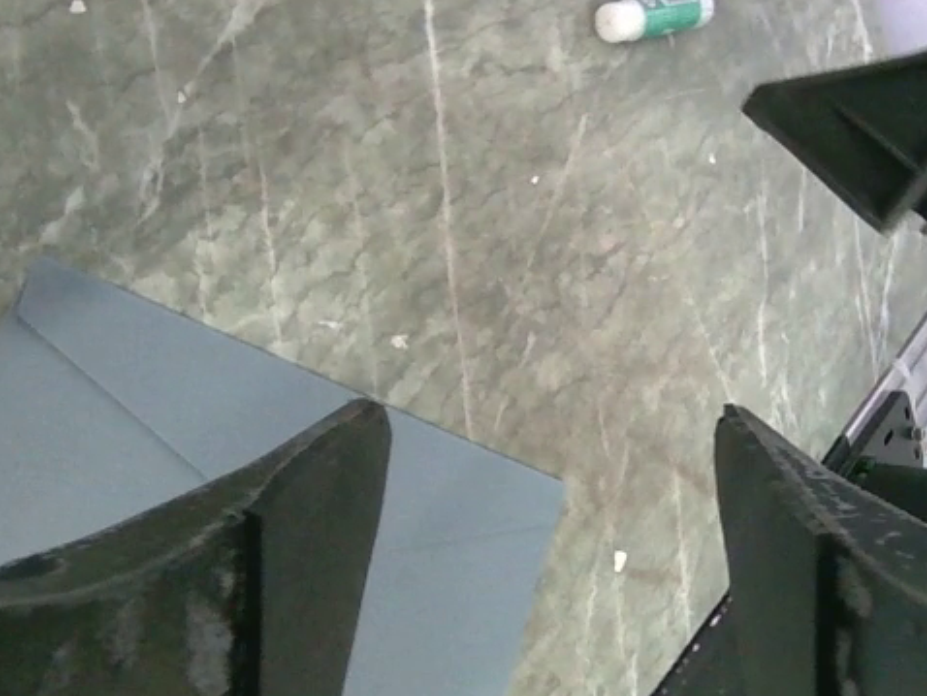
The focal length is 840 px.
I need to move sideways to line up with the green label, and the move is 0.047 m right.
